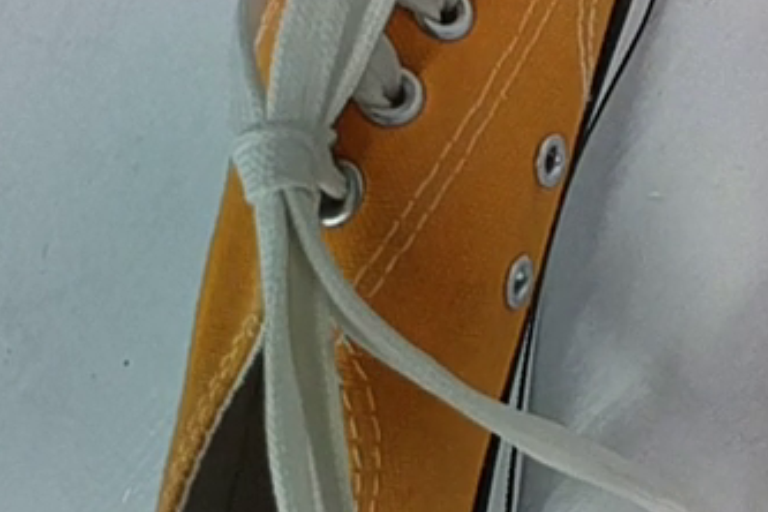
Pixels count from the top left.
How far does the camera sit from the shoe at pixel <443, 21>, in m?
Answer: 0.115 metres
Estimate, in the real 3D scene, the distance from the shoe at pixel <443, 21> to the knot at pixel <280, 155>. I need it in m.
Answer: 0.039 metres
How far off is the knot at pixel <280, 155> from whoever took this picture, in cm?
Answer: 9.6 centimetres
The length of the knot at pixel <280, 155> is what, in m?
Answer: 0.012 metres
